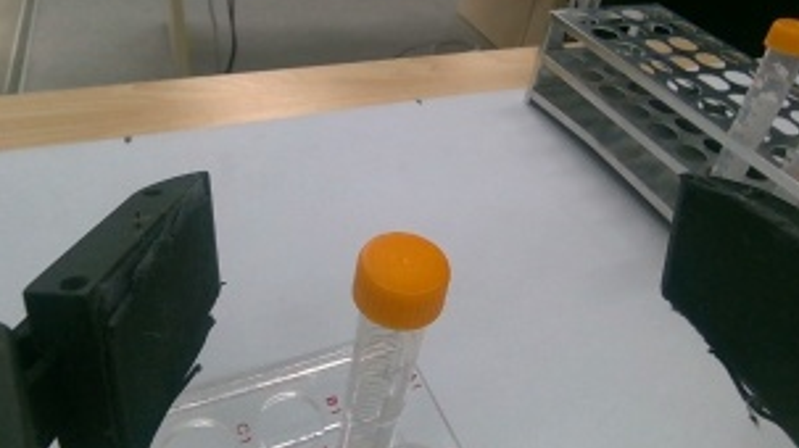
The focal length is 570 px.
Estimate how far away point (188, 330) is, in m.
0.085
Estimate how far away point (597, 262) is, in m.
0.312
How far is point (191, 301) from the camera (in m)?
0.086
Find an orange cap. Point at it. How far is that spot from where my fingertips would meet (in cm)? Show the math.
Where the fingertips would meet: pixel (433, 205), depth ≈ 11.2 cm
Orange cap: pixel (404, 272), depth ≈ 12.4 cm
Ahead = object depth - fingertip depth = 12.4 - 11.2 = 1.2 cm
Right of the fingertips ≈ -0.5 cm
Down from the fingertips ≈ 1.5 cm
Distance = sqrt(ahead^2 + right^2 + down^2) = sqrt(1.2^2 + (-0.5)^2 + 1.5^2) = 2.0 cm
